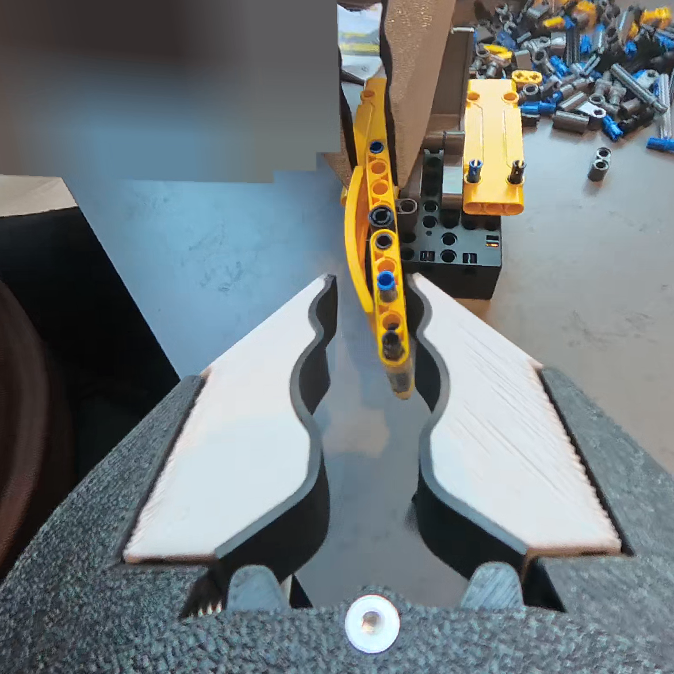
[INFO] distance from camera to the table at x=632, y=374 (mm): 168
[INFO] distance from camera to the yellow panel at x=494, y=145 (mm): 182
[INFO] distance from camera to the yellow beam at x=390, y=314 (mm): 126
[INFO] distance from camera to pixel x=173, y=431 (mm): 84
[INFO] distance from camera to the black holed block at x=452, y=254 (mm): 172
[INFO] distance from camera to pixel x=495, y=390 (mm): 89
